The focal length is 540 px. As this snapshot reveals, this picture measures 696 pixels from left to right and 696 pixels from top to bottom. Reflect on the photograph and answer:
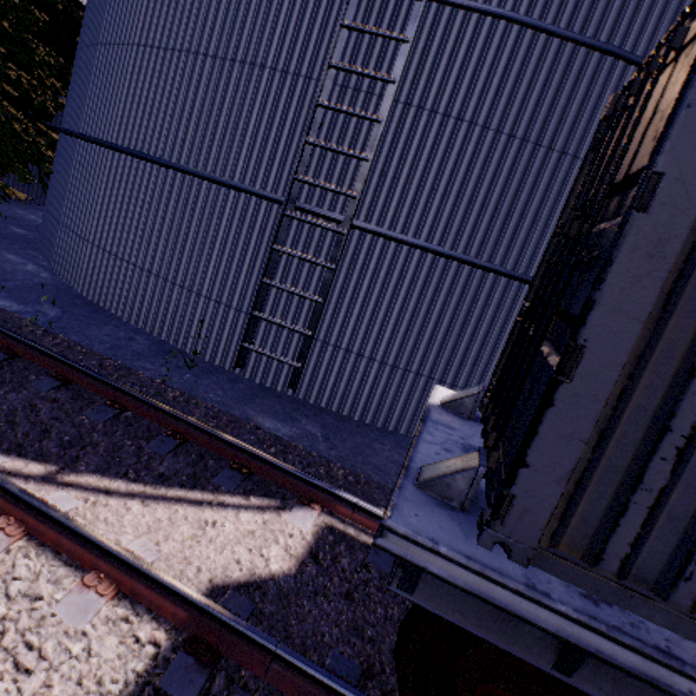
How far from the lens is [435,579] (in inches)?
101

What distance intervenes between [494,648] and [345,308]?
581cm

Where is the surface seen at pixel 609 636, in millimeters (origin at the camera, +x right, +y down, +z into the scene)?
(996, 1117, 2290)

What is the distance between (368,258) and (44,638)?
6.12 metres

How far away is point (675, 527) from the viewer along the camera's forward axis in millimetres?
2420

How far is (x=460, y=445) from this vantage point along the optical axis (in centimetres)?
375

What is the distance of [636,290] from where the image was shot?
2.24 metres

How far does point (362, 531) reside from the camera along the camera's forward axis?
5111 millimetres

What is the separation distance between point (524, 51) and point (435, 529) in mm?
6953

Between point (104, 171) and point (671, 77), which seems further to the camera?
point (104, 171)

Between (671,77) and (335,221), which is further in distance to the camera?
(335,221)

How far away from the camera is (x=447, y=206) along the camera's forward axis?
7.68 meters

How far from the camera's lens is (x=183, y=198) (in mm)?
8322

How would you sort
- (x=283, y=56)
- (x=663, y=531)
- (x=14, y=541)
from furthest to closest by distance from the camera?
(x=283, y=56)
(x=14, y=541)
(x=663, y=531)

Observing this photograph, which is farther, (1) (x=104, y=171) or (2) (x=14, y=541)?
(1) (x=104, y=171)

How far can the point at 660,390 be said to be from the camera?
2352 millimetres

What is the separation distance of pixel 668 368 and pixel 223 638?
109 inches

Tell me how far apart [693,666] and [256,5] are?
8.59 metres

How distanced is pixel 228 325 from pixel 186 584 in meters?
5.20

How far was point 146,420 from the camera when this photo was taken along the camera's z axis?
18.2 ft

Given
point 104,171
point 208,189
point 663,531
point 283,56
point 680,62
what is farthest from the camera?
point 104,171

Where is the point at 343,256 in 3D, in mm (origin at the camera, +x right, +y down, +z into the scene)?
(-105, -1356, 7881)

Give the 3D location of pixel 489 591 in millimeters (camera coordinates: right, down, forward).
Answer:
(572, 1015, 2390)
